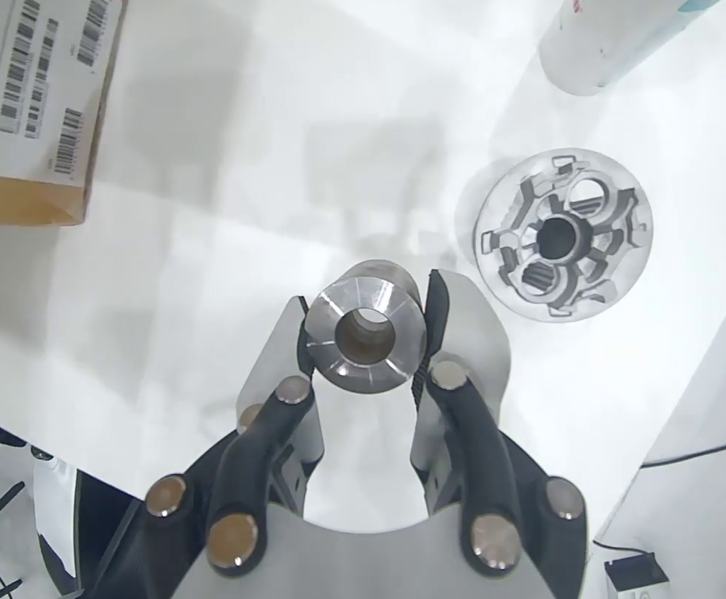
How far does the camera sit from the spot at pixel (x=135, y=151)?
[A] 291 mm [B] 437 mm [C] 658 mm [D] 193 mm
[D]
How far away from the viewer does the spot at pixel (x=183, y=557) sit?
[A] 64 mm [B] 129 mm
[A]
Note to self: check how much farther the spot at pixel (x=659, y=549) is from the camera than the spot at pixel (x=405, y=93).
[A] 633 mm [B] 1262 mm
[A]
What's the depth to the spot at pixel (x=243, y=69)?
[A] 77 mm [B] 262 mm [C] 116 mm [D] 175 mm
[D]
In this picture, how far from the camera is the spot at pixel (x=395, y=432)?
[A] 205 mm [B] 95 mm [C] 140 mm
[A]
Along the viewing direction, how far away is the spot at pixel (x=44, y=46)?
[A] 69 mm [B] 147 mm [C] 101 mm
[B]
